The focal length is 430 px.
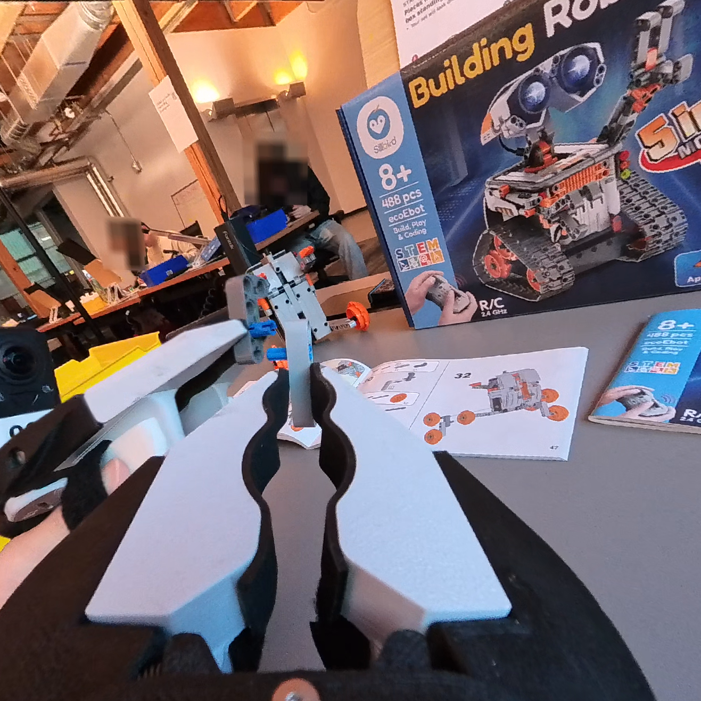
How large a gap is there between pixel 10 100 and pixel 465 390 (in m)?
6.321

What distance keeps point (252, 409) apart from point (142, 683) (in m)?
0.067

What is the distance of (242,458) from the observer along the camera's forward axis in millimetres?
90

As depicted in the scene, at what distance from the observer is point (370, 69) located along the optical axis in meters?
0.516

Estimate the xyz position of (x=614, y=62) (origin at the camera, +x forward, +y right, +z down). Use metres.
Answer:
(0.318, 0.161, -0.175)

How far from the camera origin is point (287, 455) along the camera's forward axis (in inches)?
13.74

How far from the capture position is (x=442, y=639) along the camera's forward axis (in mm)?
58

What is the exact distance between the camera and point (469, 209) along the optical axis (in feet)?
1.318

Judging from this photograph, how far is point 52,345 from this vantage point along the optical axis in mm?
1465

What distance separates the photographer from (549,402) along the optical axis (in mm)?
295

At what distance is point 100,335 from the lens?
10.182ft

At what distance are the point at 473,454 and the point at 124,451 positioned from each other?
205 millimetres

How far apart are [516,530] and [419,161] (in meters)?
0.377

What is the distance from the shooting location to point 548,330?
0.382 m

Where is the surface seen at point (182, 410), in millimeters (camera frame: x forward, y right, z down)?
(180, -74, 27)

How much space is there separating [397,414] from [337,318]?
333mm

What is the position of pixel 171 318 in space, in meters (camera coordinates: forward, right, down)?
(3.612, -1.554, -0.251)
